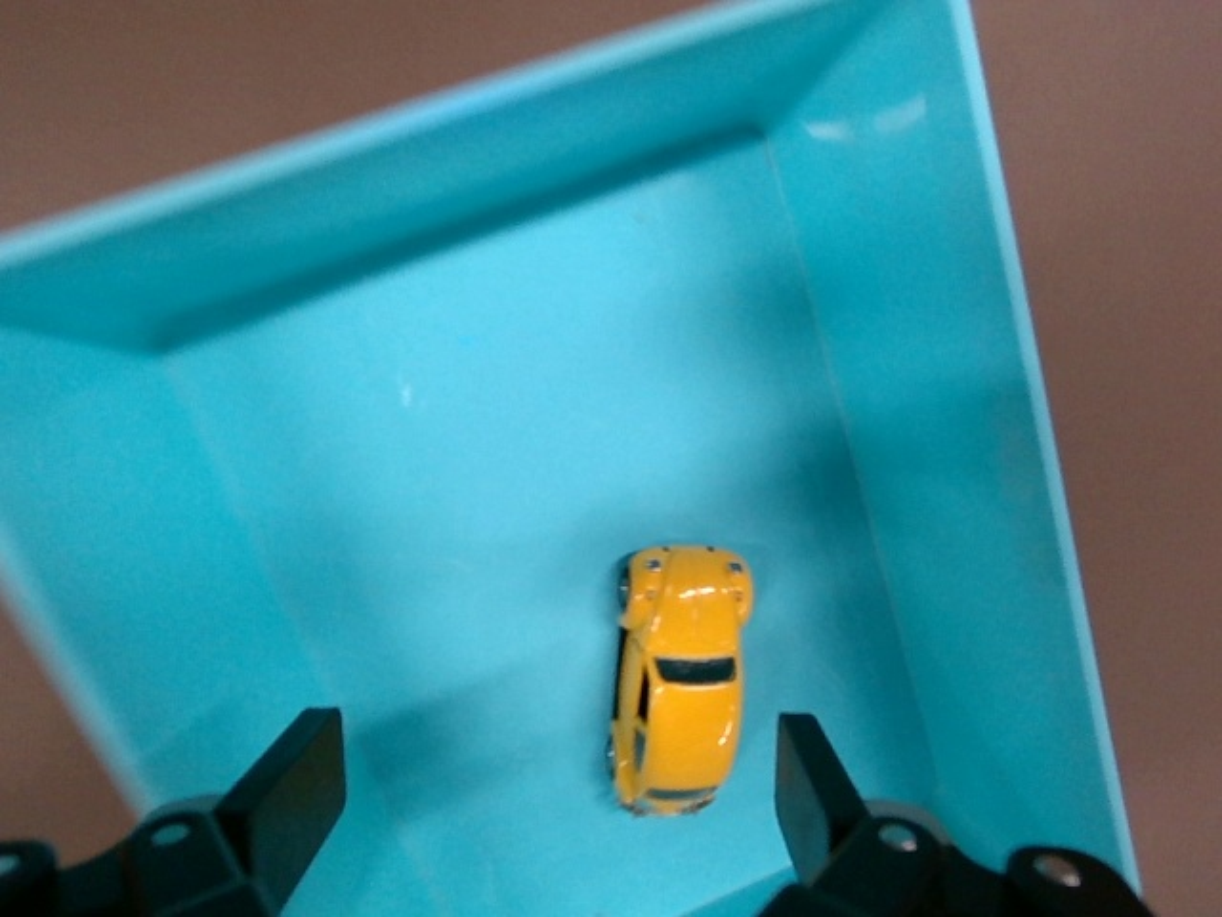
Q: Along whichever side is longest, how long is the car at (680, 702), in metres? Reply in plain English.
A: The true length of the car at (680, 702), not its pixel size, is 0.10 metres.
